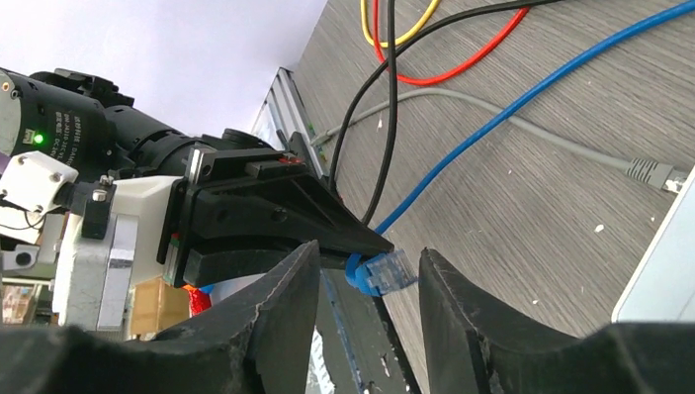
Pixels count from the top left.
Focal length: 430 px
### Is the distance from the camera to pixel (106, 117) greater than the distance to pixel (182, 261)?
Yep

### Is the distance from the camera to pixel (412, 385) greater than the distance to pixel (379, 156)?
Nope

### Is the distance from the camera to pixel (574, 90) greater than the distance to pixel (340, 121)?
Nope

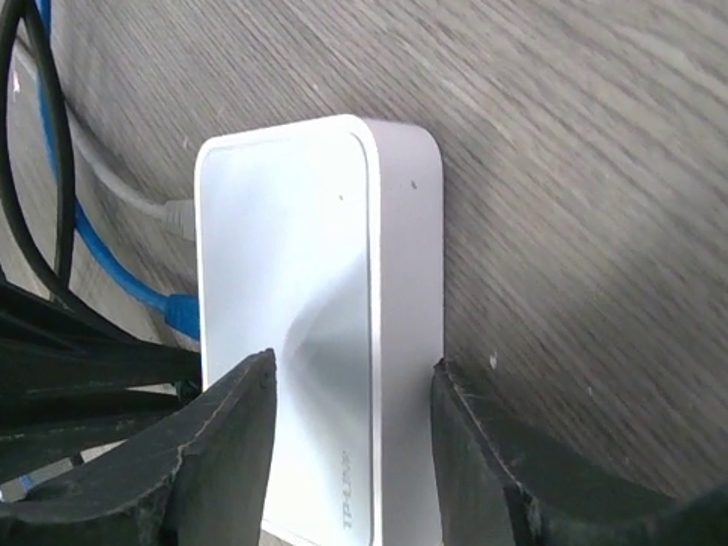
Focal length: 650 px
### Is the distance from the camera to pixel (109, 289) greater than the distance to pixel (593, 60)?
Yep

